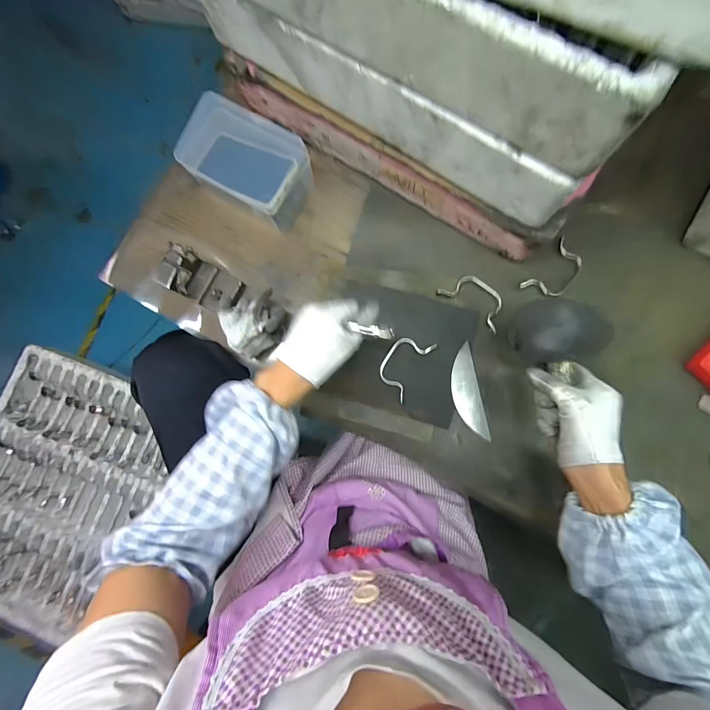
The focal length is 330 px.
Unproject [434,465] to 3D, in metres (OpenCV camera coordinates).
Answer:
(0.117, 0.163, 0.483)

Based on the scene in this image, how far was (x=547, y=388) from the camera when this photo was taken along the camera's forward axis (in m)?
0.354

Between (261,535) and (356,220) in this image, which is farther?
(356,220)

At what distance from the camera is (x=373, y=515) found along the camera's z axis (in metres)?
0.442

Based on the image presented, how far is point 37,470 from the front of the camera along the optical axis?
0.771 meters

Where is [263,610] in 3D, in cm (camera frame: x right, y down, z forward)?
(-7.1, 19.9, 25.6)

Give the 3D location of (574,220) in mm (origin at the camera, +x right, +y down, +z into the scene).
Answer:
(316, -194, 473)

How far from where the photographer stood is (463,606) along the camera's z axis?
259 millimetres

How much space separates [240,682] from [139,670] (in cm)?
7.4

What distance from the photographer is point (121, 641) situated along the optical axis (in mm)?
232

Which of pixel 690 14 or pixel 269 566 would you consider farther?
pixel 269 566

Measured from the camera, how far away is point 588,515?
329mm

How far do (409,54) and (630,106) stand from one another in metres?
0.199

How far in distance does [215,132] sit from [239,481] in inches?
19.94

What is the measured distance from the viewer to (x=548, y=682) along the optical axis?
0.671ft

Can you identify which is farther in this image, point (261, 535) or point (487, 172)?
point (261, 535)

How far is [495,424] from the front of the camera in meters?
0.476

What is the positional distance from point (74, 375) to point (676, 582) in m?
1.076

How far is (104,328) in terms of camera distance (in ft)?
4.628

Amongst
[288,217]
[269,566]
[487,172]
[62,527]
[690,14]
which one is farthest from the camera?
[62,527]

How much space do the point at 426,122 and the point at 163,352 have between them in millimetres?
433

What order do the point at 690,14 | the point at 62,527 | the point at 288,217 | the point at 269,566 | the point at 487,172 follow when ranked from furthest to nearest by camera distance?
the point at 62,527 > the point at 288,217 > the point at 269,566 > the point at 487,172 > the point at 690,14

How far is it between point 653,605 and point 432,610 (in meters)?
0.235
